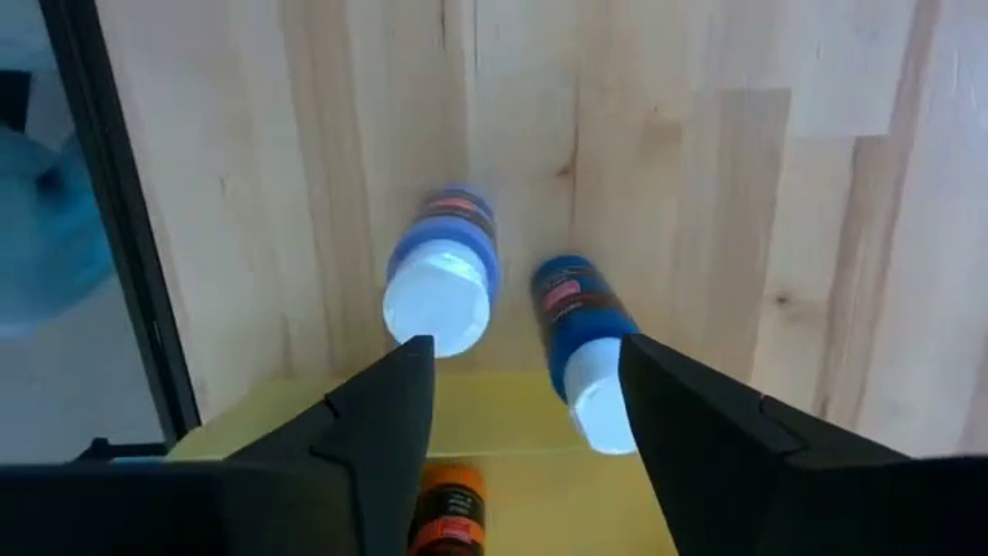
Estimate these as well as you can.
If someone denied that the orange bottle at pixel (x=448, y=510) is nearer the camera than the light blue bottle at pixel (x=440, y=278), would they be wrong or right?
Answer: right
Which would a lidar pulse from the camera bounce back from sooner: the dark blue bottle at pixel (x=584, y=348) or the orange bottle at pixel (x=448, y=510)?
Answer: the dark blue bottle
